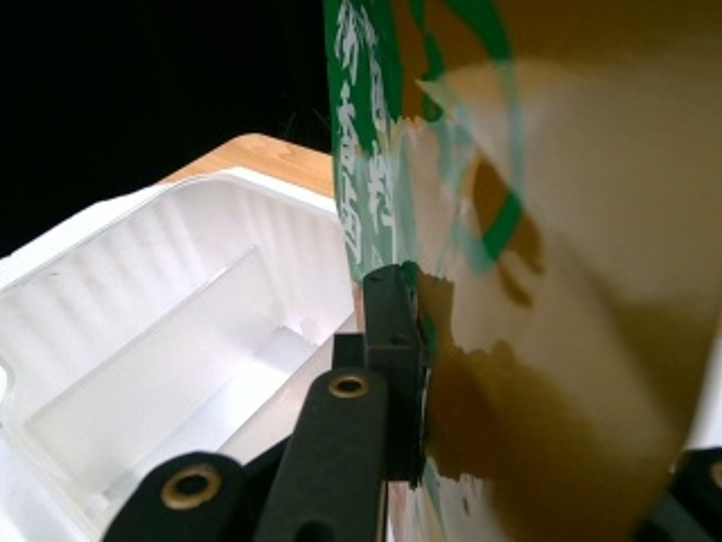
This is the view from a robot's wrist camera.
> From the camera's point of view, is the spot at pixel (278, 152) more than 200 millimetres away? Reply YES or NO.
YES
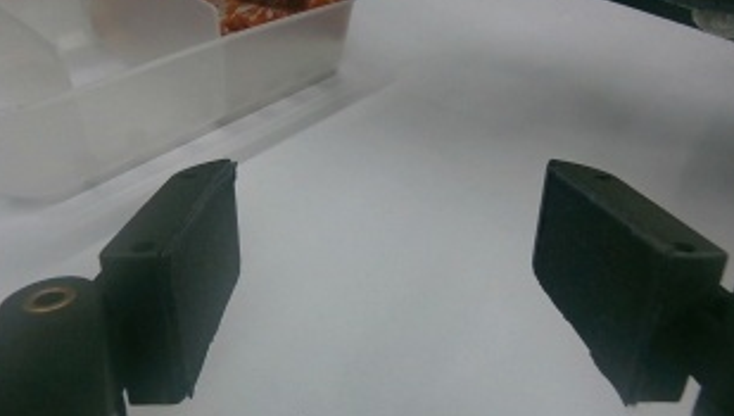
> From the camera's point of view, is the spot at pixel (309, 172) more than 100 millimetres away? Reply YES or NO.
YES
